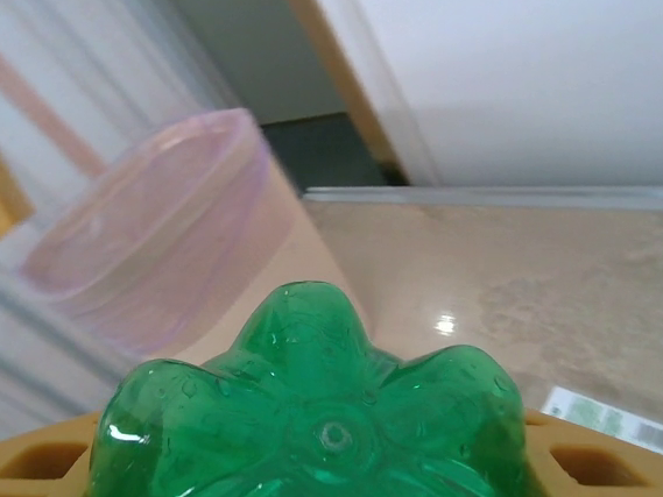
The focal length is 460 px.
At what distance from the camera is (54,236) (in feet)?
1.61

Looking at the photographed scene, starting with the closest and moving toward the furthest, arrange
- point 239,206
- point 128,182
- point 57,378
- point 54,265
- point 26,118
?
point 239,206, point 54,265, point 128,182, point 26,118, point 57,378

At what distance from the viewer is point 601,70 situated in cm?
51.9

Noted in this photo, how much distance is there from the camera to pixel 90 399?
726 millimetres

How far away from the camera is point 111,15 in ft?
2.27

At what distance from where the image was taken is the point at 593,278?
476 millimetres

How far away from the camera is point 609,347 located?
0.42 m

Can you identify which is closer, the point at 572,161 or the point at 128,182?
the point at 128,182

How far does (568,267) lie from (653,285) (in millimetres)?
79

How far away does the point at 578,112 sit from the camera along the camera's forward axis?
1.868ft

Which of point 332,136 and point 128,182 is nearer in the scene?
point 128,182

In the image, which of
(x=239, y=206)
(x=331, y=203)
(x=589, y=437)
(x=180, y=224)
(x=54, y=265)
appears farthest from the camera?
(x=331, y=203)

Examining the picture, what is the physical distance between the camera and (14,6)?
609 mm

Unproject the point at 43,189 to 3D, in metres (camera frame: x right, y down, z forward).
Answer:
(-0.422, -0.087, 0.654)

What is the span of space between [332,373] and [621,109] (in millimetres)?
610

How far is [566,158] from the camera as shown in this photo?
0.63m

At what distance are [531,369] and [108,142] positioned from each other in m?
0.67

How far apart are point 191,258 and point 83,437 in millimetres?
298

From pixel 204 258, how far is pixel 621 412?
337 mm

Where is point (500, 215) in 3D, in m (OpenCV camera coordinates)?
(0.219, -0.042, 0.604)

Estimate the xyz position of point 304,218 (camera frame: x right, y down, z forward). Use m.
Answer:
(-0.028, -0.031, 0.467)

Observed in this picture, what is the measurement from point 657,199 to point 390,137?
0.40 meters
